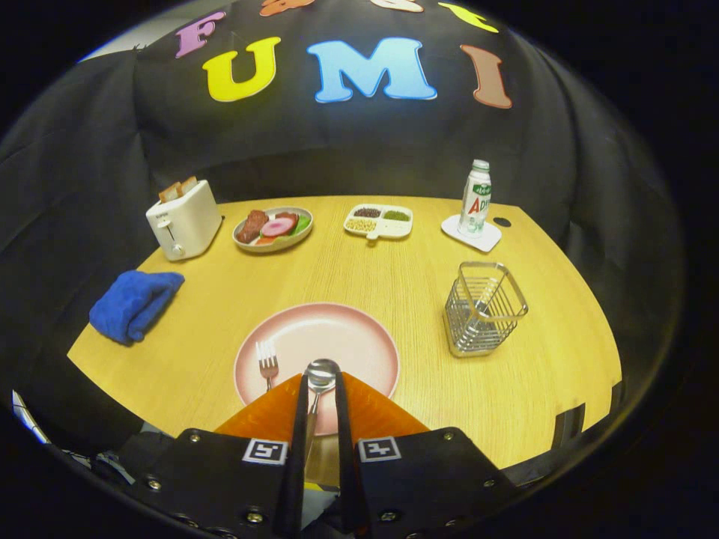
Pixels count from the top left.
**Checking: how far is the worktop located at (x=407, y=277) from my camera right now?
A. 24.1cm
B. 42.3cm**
B

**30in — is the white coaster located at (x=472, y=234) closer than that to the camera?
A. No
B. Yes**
B

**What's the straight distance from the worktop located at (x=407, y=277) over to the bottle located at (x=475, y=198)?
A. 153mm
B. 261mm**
B

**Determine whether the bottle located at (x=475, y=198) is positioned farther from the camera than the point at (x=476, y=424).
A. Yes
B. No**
A

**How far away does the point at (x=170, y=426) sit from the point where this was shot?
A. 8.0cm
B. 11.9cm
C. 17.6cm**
C

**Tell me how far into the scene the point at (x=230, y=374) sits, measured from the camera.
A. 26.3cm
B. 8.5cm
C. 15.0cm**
A

